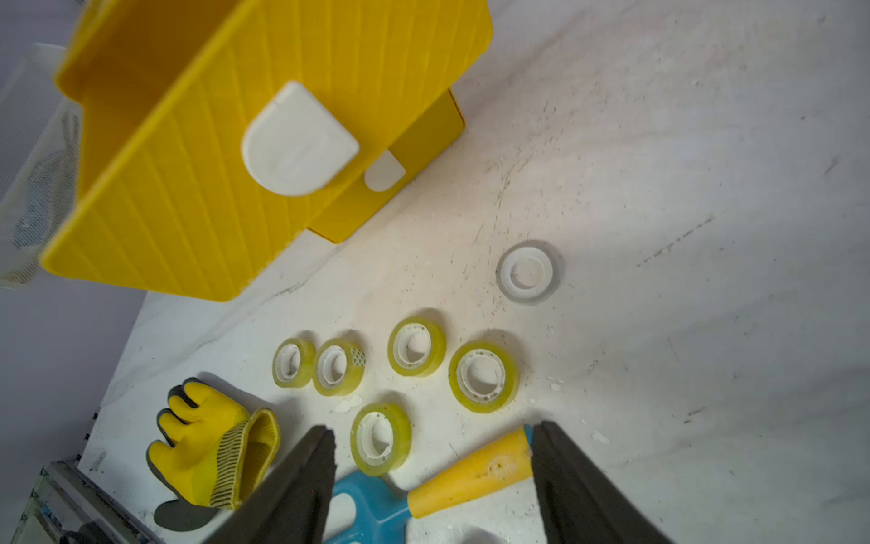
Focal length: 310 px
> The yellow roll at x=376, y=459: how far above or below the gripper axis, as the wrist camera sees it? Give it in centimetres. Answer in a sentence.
To bring the jaws onto the yellow roll at x=376, y=459 vertically in the wrist view, the gripper should travel 14.7cm down.
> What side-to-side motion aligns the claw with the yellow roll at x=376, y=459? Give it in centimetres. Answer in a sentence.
Lining my fingers up with the yellow roll at x=376, y=459 takes a sideways move of 4.3cm left.
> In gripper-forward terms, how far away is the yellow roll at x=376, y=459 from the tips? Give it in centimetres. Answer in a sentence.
In the pointing direction, the distance still to close between the jaws and the yellow roll at x=376, y=459 is 8.8cm.
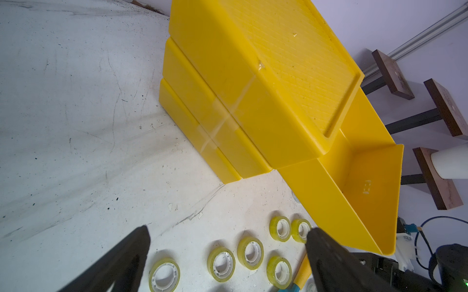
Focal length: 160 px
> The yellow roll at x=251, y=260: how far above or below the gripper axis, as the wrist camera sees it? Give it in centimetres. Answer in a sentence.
To bring the jaws onto the yellow roll at x=251, y=260 vertically in the wrist view, the gripper should travel 23.1cm down.
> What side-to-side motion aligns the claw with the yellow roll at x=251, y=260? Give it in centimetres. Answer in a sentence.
Lining my fingers up with the yellow roll at x=251, y=260 takes a sideways move of 3.9cm right.
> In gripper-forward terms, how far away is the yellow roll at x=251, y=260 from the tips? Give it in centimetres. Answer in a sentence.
In the pointing direction, the distance still to close between the jaws and the yellow roll at x=251, y=260 is 11.7cm.
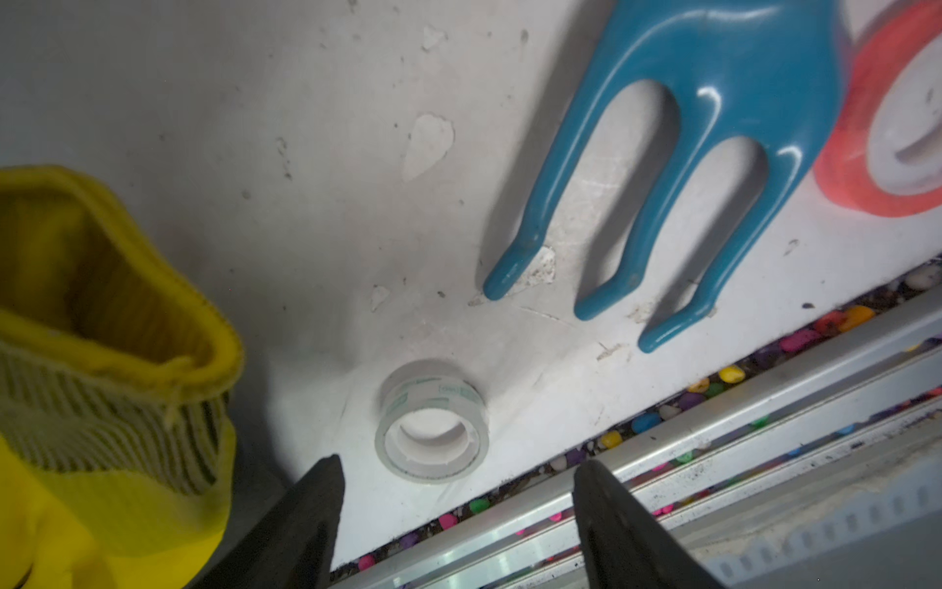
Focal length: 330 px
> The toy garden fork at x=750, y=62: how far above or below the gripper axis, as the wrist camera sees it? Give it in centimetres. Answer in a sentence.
To bring the jaws onto the toy garden fork at x=750, y=62 vertically in the wrist view, the gripper should travel 9.7cm up.
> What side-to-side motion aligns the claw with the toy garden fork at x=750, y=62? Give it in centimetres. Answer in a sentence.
Lining my fingers up with the toy garden fork at x=750, y=62 takes a sideways move of 6.4cm right.
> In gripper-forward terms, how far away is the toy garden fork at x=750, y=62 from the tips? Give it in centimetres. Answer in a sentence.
In the pointing direction, the distance still to close between the jaws and the toy garden fork at x=750, y=62 is 2.5cm.
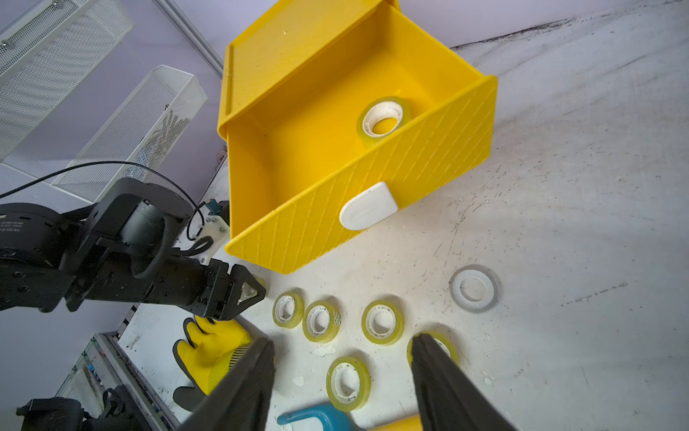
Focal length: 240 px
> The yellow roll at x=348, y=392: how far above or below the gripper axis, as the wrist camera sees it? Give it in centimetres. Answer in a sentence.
To bring the jaws onto the yellow roll at x=348, y=392 vertically in the wrist view, the gripper should travel 21.1cm down.
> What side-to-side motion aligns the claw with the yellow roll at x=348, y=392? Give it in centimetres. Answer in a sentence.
Lining my fingers up with the yellow roll at x=348, y=392 takes a sideways move of 0.8cm right.
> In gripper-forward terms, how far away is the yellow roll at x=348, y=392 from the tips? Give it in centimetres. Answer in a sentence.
In the pointing direction, the distance still to close between the jaws and the yellow roll at x=348, y=392 is 9.8cm.
